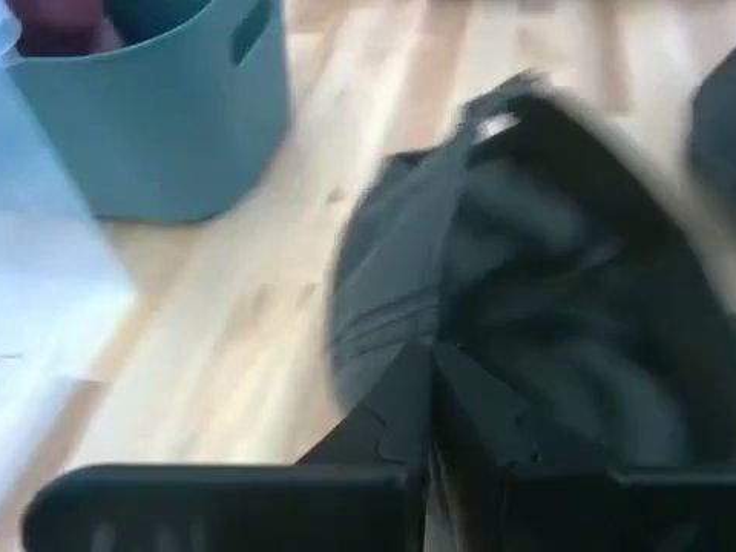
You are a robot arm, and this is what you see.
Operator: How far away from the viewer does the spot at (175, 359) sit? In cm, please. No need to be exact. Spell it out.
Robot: twenty-five centimetres
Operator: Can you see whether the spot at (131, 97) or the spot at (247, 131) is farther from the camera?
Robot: the spot at (247, 131)
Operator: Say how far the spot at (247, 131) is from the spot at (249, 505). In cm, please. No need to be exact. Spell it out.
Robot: thirty centimetres
